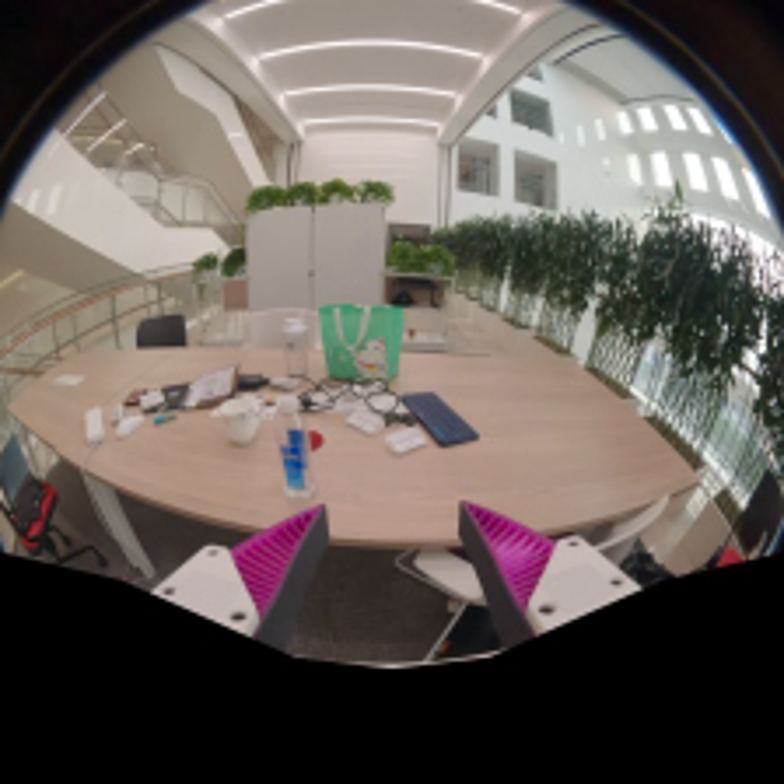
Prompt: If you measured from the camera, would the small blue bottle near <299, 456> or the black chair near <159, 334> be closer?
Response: The small blue bottle

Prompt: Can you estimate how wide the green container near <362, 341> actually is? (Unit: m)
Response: 0.267 m

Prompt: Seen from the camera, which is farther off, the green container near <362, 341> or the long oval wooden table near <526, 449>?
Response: The green container

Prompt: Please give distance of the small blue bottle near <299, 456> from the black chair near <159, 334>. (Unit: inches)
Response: 78.4 in

